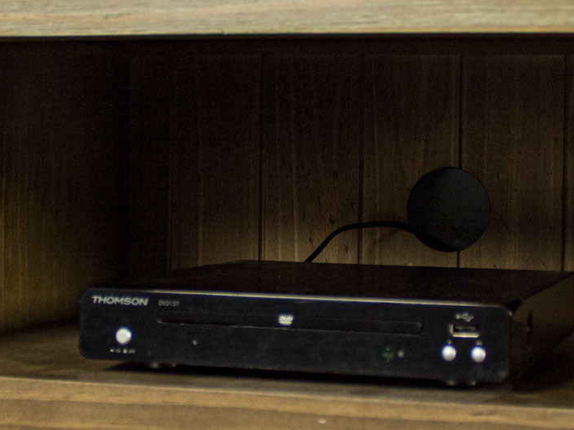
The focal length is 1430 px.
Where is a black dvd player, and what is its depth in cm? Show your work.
Pixel: (335, 321)
Edges: (83, 317), (570, 321)
Size in the image = sqrt((570 - 83)**2 + (321 - 317)**2) = 487 px
Physical size ~ 25.1 cm
Depth = focal length * physical size / size in the image = 1430 * 25.1 / 487 = 73.7 cm
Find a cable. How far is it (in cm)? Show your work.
Pixel: (358, 227)
Edges: (303, 261), (409, 223)
Size in the image = sqrt((409 - 303)**2 + (261 - 223)**2) = 113 px
Physical size ~ 7.5 cm
Depth = focal length * physical size / size in the image = 1430 * 7.5 / 113 = 94.9 cm
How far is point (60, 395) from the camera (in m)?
0.73
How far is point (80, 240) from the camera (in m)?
0.95
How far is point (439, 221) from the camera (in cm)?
96.7
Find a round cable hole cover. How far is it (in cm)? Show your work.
Pixel: (448, 209)
Edges: (427, 173), (470, 245)
Size in the image = sqrt((470 - 427)**2 + (245 - 173)**2) = 84 px
Physical size ~ 5.7 cm
Depth = focal length * physical size / size in the image = 1430 * 5.7 / 84 = 97.0 cm
